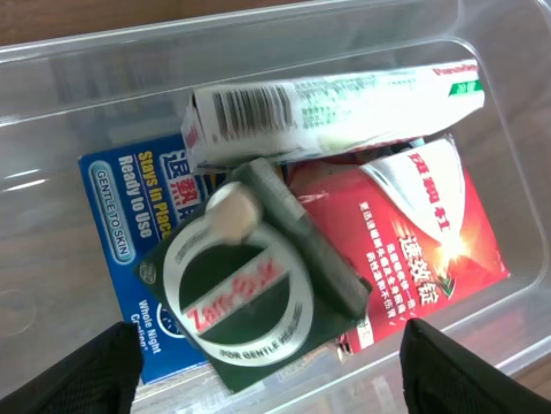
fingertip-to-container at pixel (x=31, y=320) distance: 0.135 metres
